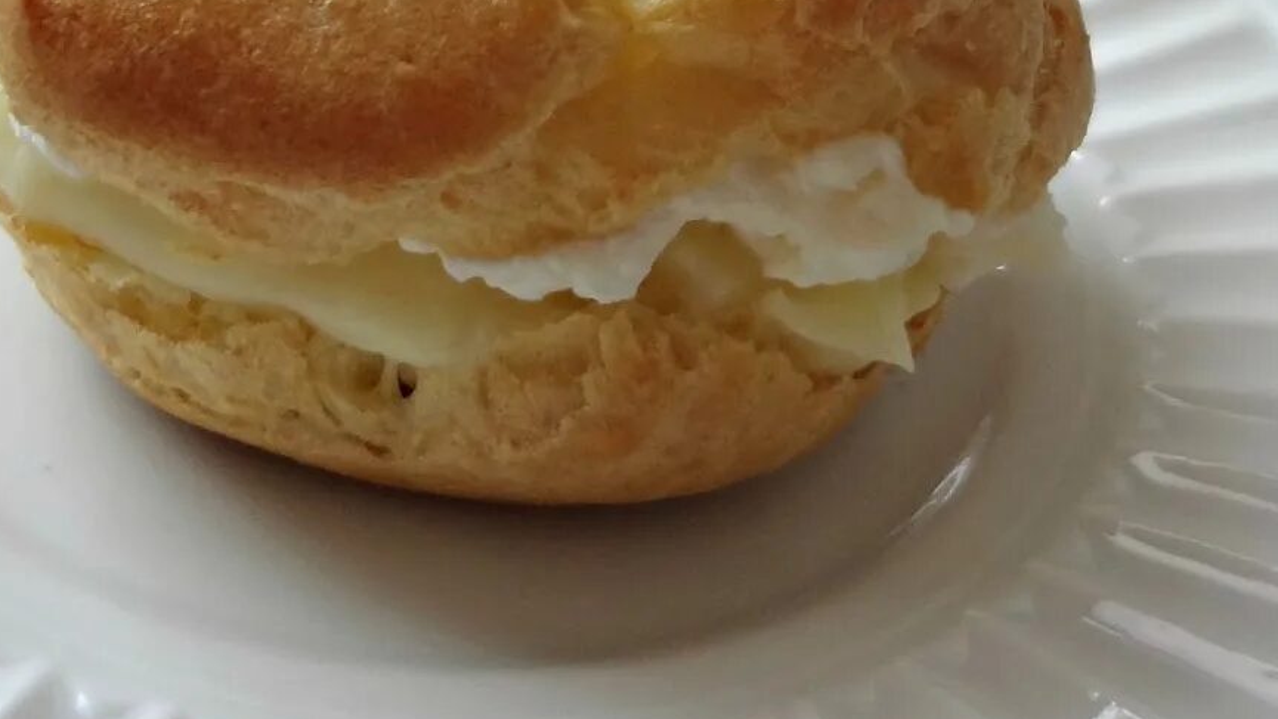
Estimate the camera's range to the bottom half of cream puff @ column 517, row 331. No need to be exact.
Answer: The photo places the bottom half of cream puff @ column 517, row 331 at a depth of 22 centimeters.
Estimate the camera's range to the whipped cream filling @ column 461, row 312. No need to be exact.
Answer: The photo places the whipped cream filling @ column 461, row 312 at a depth of 22 centimeters.
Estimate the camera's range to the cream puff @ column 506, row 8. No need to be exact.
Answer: The photo places the cream puff @ column 506, row 8 at a depth of 21 centimeters.
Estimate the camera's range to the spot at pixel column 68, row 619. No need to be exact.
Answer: The photo places the spot at pixel column 68, row 619 at a depth of 21 centimeters.
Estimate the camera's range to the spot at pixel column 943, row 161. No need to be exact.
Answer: The photo places the spot at pixel column 943, row 161 at a depth of 22 centimeters.
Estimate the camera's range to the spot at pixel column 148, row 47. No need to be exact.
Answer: The photo places the spot at pixel column 148, row 47 at a depth of 21 centimeters.
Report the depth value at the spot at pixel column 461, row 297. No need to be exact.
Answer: In camera coordinates, the spot at pixel column 461, row 297 has a depth of 22 centimeters.
